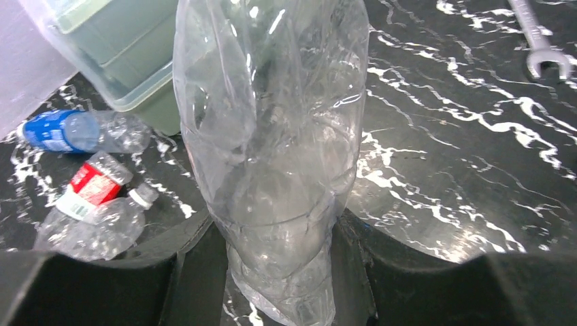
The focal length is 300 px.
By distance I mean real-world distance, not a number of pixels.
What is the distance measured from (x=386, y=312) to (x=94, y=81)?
1.140ft

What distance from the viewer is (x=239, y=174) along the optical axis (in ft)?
0.254

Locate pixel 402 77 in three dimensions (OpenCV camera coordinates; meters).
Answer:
(0.166, -0.124, 0.407)

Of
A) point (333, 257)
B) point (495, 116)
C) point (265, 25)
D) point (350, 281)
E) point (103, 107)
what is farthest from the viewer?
point (103, 107)

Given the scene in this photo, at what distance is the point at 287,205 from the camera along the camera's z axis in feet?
0.269

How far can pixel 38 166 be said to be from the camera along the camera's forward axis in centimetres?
46.3

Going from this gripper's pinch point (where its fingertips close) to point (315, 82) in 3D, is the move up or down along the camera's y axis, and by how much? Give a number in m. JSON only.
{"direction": "up", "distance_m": 0.039}

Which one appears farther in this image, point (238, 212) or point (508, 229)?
point (508, 229)

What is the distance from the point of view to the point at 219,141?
2.88 inches

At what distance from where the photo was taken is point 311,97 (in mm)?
75

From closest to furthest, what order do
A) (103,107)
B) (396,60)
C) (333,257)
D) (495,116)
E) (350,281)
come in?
(350,281), (333,257), (495,116), (396,60), (103,107)

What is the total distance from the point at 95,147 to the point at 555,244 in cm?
57.3

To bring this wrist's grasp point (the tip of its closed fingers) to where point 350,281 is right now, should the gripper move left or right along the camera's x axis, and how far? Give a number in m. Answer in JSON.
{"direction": "right", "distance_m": 0.022}

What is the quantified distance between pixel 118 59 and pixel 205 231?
29.0 cm

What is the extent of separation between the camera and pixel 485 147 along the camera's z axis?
0.354 metres

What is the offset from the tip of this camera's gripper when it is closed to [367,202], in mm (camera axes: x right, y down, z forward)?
(105, 26, 206)

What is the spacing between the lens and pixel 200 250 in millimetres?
84

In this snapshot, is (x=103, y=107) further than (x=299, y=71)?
Yes

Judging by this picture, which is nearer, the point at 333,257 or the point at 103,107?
the point at 333,257

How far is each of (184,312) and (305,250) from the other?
0.038 metres

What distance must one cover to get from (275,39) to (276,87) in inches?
0.41

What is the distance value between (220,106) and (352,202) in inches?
12.23

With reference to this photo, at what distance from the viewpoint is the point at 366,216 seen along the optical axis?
351mm

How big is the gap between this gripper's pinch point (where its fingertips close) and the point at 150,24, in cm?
26.2

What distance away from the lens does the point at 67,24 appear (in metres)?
0.259

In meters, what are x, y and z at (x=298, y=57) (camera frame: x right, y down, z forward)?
(0.004, -0.025, 0.069)

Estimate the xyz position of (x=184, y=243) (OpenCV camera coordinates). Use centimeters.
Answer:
(-2.8, 2.2, 8.4)
